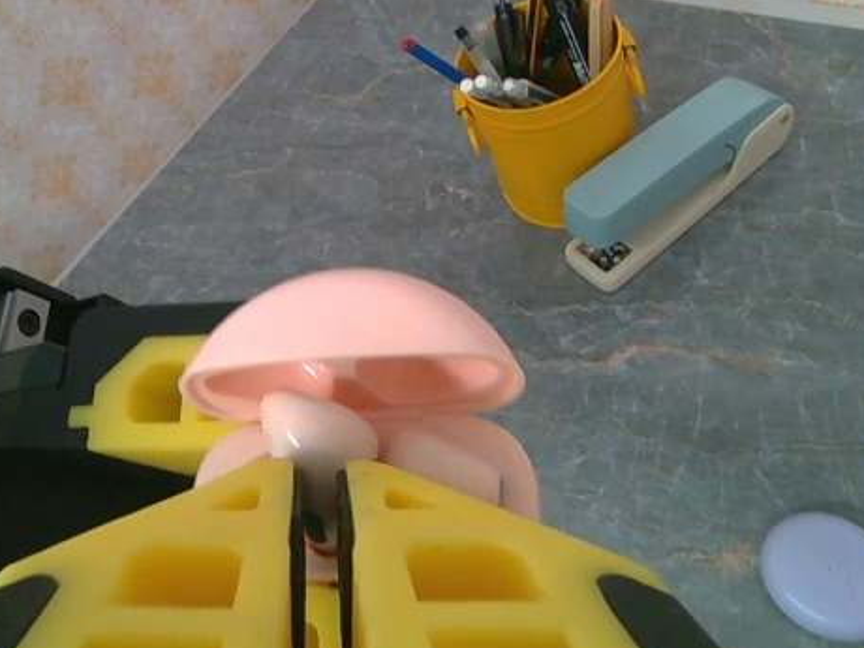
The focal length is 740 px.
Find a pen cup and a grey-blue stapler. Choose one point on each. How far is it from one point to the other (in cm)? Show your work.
Pen cup: at (540, 149), depth ≈ 42.1 cm
Grey-blue stapler: at (641, 198), depth ≈ 40.1 cm
Offset in the image plane ≈ 5.7 cm
Depth offset = 42.1 - 40.1 = 2.0 cm
Distance = √(offset in the image plane² + depth offset²) = √(5.7² + 2.0²) = 6.0 cm
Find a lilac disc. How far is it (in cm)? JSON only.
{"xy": [833, 577], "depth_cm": 30.1}
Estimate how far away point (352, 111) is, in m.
0.634
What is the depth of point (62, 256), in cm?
74.8
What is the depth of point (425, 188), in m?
0.548
